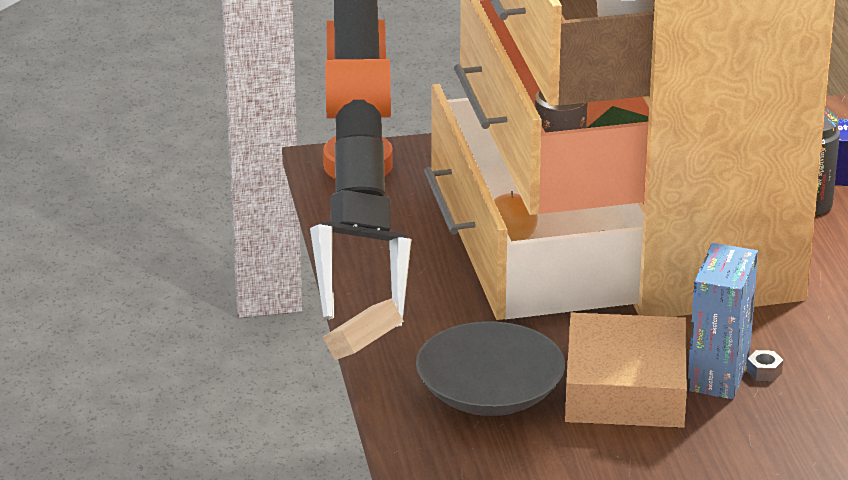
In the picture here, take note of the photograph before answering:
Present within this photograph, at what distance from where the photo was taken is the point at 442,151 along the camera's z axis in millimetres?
3456

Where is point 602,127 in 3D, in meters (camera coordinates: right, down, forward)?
(0.222, -0.140, 3.114)

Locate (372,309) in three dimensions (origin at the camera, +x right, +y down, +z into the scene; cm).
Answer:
(-6.3, 8.6, 308.5)

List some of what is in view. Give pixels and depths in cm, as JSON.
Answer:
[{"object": "nut", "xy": [764, 365], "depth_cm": 312.5}, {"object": "box", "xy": [722, 320], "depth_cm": 304.3}]

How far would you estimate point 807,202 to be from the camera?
10.522 feet

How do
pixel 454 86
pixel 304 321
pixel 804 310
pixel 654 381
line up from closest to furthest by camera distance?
1. pixel 654 381
2. pixel 804 310
3. pixel 304 321
4. pixel 454 86

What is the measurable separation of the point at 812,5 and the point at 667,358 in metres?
0.466

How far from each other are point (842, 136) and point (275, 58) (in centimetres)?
135.4

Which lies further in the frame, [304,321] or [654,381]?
[304,321]

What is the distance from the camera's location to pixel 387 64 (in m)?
3.145

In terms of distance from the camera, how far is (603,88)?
3.079m

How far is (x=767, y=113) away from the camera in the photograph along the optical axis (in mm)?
3123

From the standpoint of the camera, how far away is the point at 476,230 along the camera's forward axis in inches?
129.37

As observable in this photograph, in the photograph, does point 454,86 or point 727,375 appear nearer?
point 727,375

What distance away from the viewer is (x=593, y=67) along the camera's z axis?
3060 mm

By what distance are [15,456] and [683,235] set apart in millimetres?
1687

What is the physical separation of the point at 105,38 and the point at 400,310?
285.7 cm

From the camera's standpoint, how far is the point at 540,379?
3111mm
